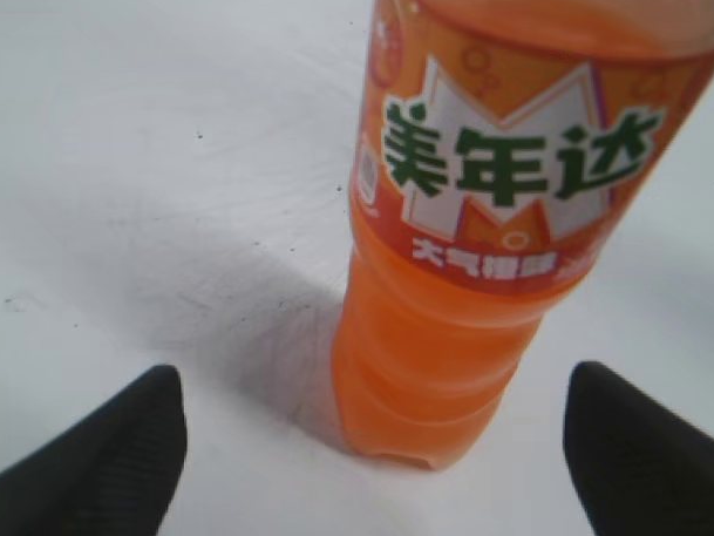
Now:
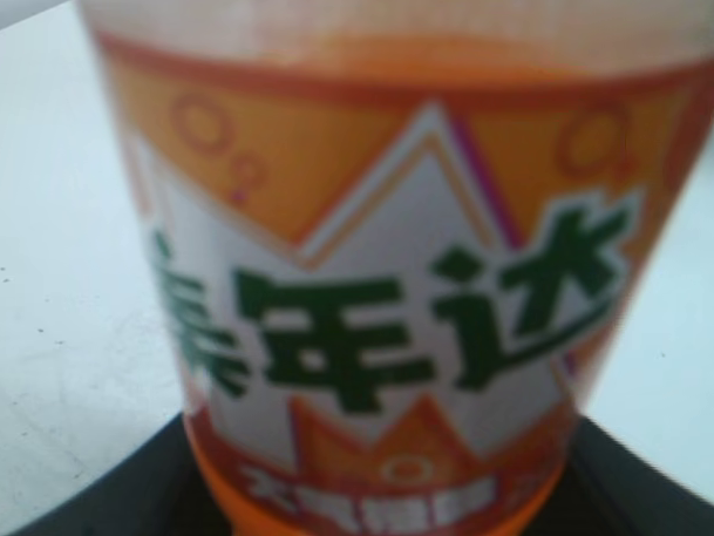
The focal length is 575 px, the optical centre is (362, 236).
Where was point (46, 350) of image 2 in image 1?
[351, 27]
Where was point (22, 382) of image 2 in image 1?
[342, 38]
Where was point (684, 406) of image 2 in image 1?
out of view
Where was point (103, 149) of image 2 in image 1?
out of view
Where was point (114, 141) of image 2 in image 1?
out of view
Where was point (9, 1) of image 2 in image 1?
out of view
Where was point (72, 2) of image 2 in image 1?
out of view
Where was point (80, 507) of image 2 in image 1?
on the gripper
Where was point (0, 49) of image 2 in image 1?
out of view
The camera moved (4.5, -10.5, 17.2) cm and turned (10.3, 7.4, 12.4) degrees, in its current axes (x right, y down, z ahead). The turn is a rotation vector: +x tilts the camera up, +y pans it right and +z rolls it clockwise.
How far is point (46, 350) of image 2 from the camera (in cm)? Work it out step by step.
Match in image 1: (351, 27)
Lens distortion: small
With the camera's turn undone = (351, 27) rotated by (-10.3, -7.4, -12.4) degrees = (246, 150)
Parallax in x = 246 - 46 = 200 px
Pixels from centre = 246 - 362 = -116 px
Depth = (focal length * move right - pixels from centre * move ahead) / parallax = (575 * 4.5 - (-116) * 17.2) / 200 = (2587.5 - (-1995.2)) / 200 = 4582.7 / 200 = 22.9 cm
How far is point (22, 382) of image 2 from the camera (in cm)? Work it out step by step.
Match in image 1: (342, 38)
Lens distortion: small
With the camera's turn undone = (342, 38) rotated by (-10.3, -7.4, -12.4) degrees = (239, 161)
Parallax in y = 161 - 382 = -221 px
Pixels from centre = 161 - 236 = -75 px
Depth = (focal length * move down - pixels from centre * move ahead) / parallax = (575 * (-10.5) - (-75) * 17.2) / (-221) = (-6037.5 - (-1290)) / (-221) = -4747.5 / (-221) = 21.5 cm
